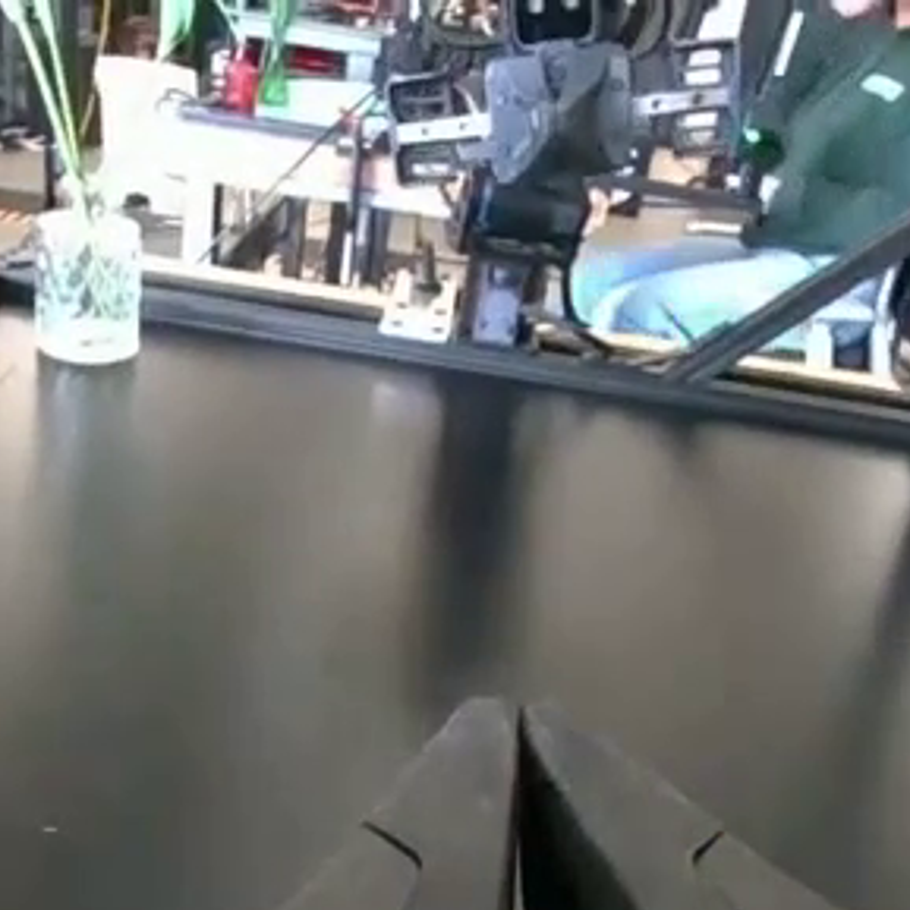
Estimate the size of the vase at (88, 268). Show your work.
Physical size ≈ 9.2 cm
Edge pixels: (88, 212), (88, 363)
Apparent size = 363 - 212 = 151 px
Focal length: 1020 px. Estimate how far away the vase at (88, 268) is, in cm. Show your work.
Depth = focal length · physical size / apparent size = 1020 · 9.2 / 151 = 62.1 cm
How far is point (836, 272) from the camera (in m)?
0.691
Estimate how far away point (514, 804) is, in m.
0.080
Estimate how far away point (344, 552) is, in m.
0.482
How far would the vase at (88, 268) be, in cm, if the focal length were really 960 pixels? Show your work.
Depth = focal length · physical size / apparent size = 960 · 9.2 / 151 = 58.5 cm
